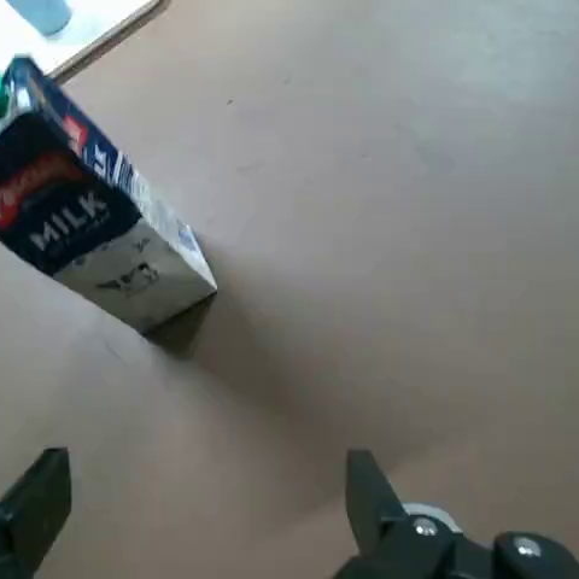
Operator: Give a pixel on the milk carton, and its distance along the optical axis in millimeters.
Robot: 68,229, 256 millimeters
